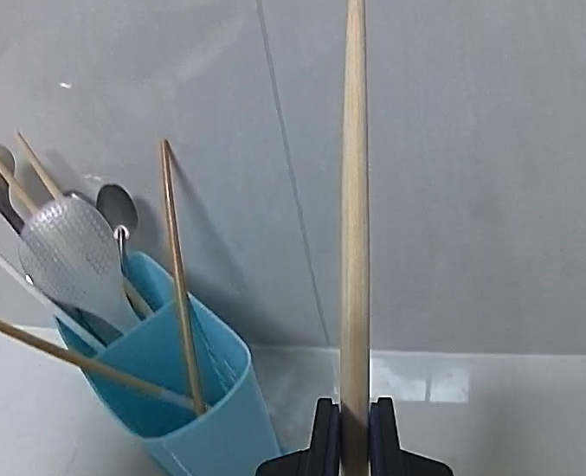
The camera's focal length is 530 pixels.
Any idea how far the spot at pixel [554, 146] is from the blue holder at [175, 380] (m)?
0.276 m
Give the depth of the spot at pixel [568, 288] relative to the camera. Report lengths in m.
0.337 m
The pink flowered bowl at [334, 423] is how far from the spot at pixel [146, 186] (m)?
I don't see the pink flowered bowl anywhere in the frame.
